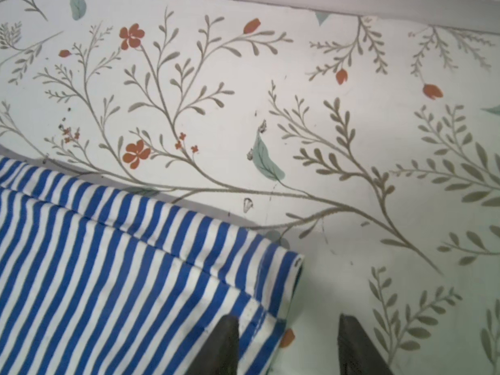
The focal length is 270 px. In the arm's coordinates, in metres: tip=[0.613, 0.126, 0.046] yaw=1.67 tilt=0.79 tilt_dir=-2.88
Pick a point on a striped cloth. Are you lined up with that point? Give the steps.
Striped cloth: at (71, 285)
Going straight down, the gripper lands at: (298, 322)
Gap right in the image ≈ -0.118 m
Gap up in the image ≈ 0.013 m
Image right, in the arm's axes = (cos(yaw), sin(yaw)) = (cos(1.67), sin(1.67)) = (-0.099, 0.995)
Image up, in the arm's axes = (-sin(yaw), cos(yaw)) = (-0.995, -0.099)
Move = gap right × image right + gap up × image up = -0.118 × (-0.099, 0.995) + 0.013 × (-0.995, -0.099) = (-0.001, -0.119) m
New position = tip + move = (0.613, 0.126) + (-0.001, -0.119) = (0.612, 0.007) m
Length of the move = √((-0.001)² + (-0.119)²) = 0.119 m
Lined up (within 0.02 m)? 0.119 ≥ 0.02, so no
